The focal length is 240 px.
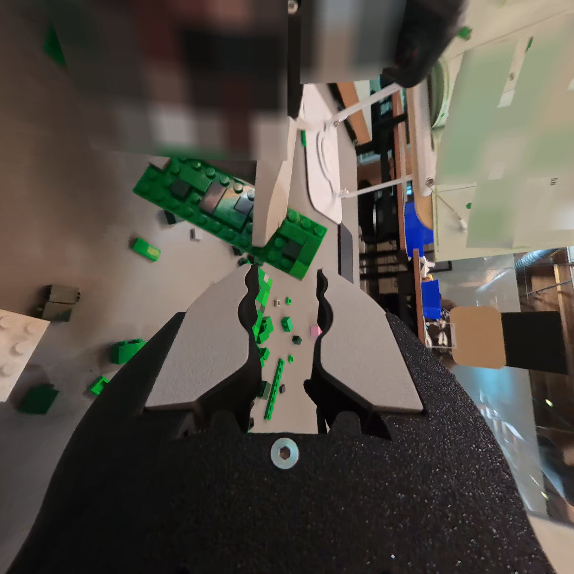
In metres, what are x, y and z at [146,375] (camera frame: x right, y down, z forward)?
(-0.040, 0.025, 0.069)

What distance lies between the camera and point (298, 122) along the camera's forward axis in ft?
1.098

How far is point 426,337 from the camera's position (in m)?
1.487

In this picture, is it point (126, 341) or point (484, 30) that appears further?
point (484, 30)

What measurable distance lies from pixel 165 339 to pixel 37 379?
8.0 centimetres

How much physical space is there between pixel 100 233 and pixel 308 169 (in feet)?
1.064

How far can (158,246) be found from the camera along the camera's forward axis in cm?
16.2

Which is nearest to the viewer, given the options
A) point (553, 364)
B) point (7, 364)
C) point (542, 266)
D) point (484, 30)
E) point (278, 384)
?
point (7, 364)

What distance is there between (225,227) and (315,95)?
436 millimetres

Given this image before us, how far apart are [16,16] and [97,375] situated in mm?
172

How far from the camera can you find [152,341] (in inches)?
3.13

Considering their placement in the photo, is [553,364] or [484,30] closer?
[484,30]

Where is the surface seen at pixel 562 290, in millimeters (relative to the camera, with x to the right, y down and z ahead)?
(3310, 45, 2897)

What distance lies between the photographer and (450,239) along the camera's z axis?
37.1 cm

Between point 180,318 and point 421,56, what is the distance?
0.195 m

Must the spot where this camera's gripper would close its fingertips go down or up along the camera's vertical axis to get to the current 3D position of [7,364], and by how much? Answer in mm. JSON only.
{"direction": "down", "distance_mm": 40}

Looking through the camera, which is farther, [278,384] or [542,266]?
[542,266]

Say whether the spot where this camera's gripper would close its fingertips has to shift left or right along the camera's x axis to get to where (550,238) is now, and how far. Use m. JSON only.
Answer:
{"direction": "right", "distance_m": 0.376}

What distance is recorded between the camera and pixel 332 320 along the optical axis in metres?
0.090

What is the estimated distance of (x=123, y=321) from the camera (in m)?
0.140

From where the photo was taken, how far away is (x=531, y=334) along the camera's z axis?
1.198 metres

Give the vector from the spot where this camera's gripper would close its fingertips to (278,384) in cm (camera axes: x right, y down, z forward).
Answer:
(-1.0, 11.8, 12.4)

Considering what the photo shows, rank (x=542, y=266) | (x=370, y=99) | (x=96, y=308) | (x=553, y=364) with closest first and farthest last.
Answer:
(x=96, y=308) < (x=370, y=99) < (x=553, y=364) < (x=542, y=266)

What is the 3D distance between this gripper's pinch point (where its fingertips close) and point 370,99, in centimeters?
43.4

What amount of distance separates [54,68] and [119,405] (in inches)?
6.61

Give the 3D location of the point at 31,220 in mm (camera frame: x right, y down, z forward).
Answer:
(-116, -30, 109)

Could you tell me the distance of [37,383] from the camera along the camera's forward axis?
0.354ft
